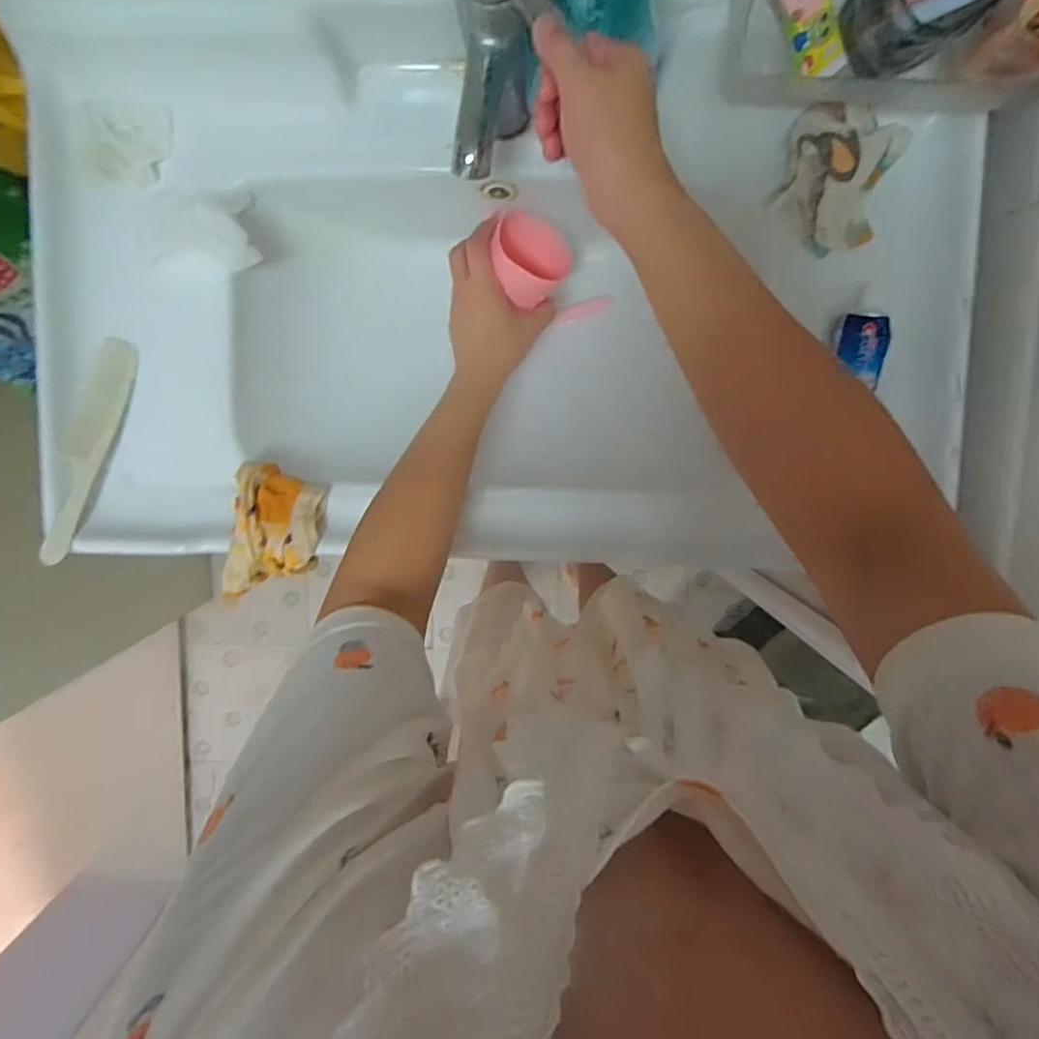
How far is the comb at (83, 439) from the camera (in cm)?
54.1
